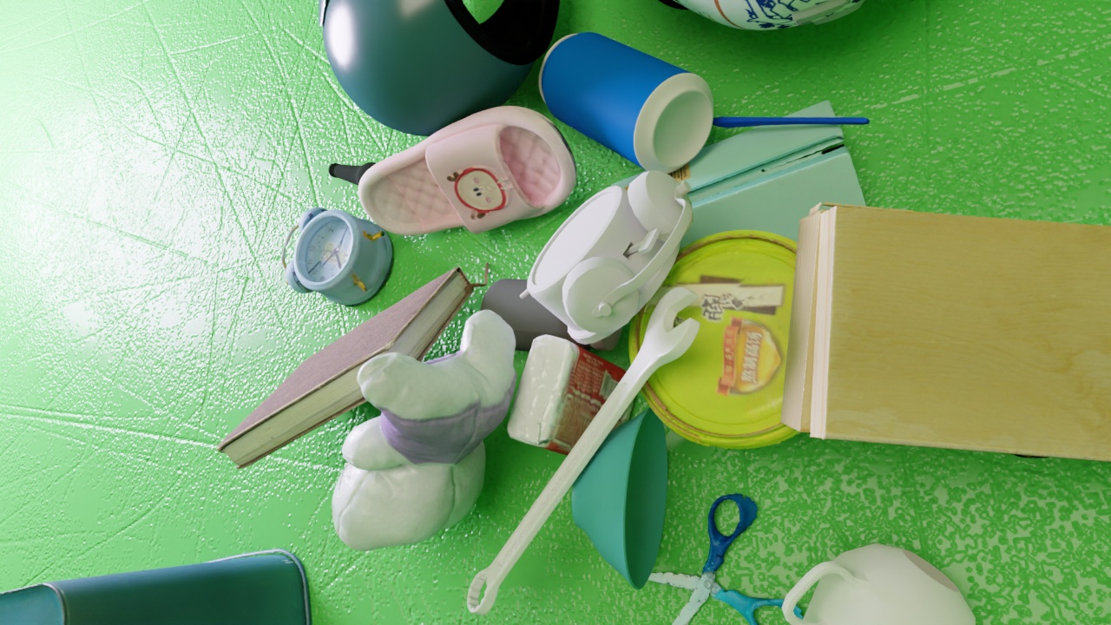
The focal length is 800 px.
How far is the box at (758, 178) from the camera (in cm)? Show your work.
Edges: (674, 177), (853, 164)
True size ≈ 14.0 cm
Size in the image = √((853 − 674)² + (177 − 164)²) = 179 px
Distance = focal length × true size / size in the image = 800 × 14.0 / 179 = 62.6 cm
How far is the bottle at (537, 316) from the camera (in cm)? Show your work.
Edges: (490, 285), (609, 349)
True size ≈ 11.0 cm
Size in the image = √((609 − 490)² + (349 − 285)²) = 135 px
Distance = focal length × true size / size in the image = 800 × 11.0 / 135 = 65.2 cm
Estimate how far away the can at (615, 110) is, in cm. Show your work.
Edges: (541, 67), (707, 138)
True size ≈ 14.6 cm
Size in the image = √((707 − 541)² + (138 − 67)²) = 181 px
Distance = focal length × true size / size in the image = 800 × 14.6 / 181 = 64.5 cm
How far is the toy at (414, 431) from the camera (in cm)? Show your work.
Edges: (470, 316), (423, 540)
True size ≈ 16.8 cm
Size in the image = √((470 − 423)² + (540 − 316)²) = 229 px
Distance = focal length × true size / size in the image = 800 × 16.8 / 229 = 58.7 cm
